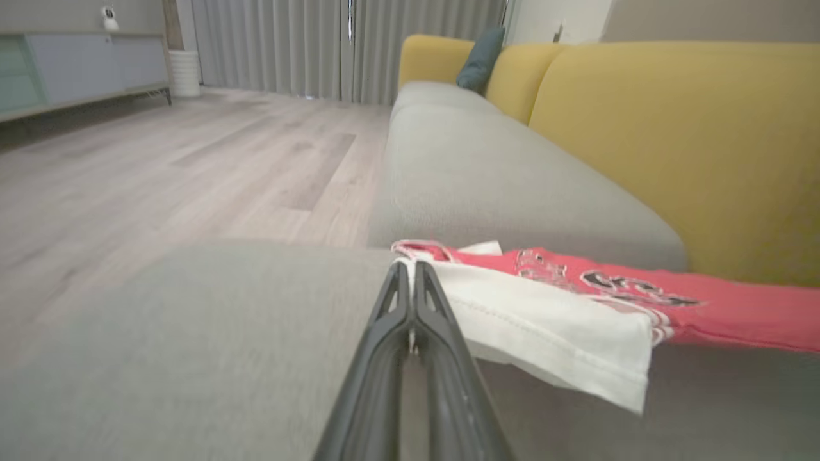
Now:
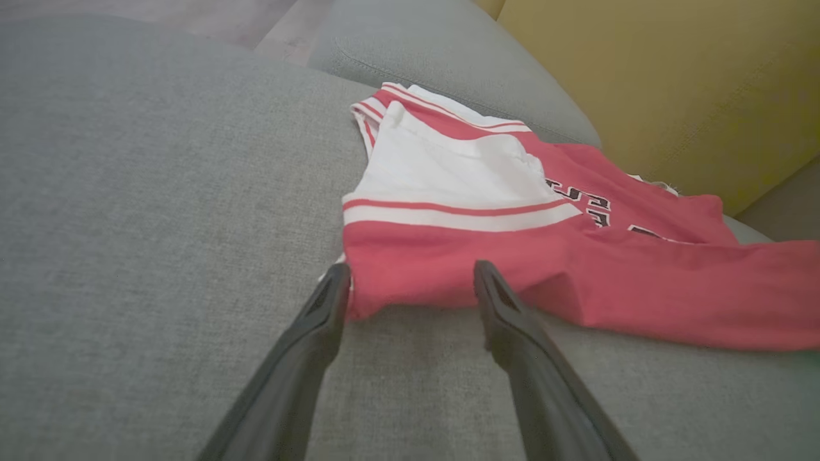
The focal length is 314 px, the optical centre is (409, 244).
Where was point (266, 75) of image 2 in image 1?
[349, 290]
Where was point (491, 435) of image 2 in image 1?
out of view
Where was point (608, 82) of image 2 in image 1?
[666, 169]
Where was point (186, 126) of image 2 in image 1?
[293, 390]
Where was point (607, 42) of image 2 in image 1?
[652, 131]
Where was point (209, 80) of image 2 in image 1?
[305, 317]
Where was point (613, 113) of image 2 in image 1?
[682, 200]
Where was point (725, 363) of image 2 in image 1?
out of view
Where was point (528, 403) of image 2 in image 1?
on the gripper
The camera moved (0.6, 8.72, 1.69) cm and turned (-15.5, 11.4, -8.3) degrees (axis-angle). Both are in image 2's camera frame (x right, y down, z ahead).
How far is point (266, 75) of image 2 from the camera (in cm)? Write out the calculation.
Same point in image 1: (349, 290)
Lens distortion: small
Corrected for the turn = (349, 290) rotated by (15.5, -11.4, 8.3) degrees = (280, 190)
Shift in y = 190 - 75 = 115 px
Pixels from centre = 190 - 244 = -54 px
Depth = (focal length * move down - pixels from centre * move ahead) / shift = (314 * 8.72 - (-54) * 1.69) / 115 = (2738.08 - (-91.26)) / 115 = 2829.34 / 115 = 24.6 cm
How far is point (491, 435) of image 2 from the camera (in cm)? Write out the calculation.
Same point in image 1: out of view, so can't triangulate
Depth ≈ 11.2 cm
